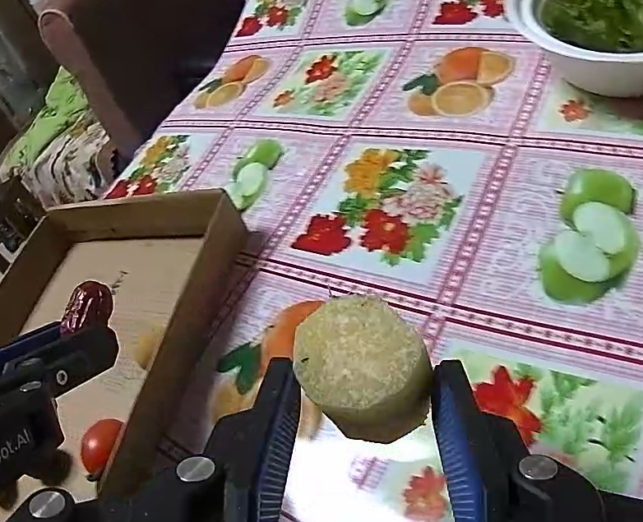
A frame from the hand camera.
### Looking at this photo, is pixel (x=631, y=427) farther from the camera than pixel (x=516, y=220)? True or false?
False.

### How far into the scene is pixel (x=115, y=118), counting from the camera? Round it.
Pixel (x=115, y=118) sits 137 centimeters from the camera.

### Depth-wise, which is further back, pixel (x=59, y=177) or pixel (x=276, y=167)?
Comparing pixel (x=276, y=167) and pixel (x=59, y=177), the more distant object is pixel (x=59, y=177).

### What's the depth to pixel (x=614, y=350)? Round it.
Along the camera's viewing axis, pixel (x=614, y=350) is 19 centimeters out.

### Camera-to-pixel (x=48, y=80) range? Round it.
The distance from the camera to pixel (x=48, y=80) is 293 centimeters.

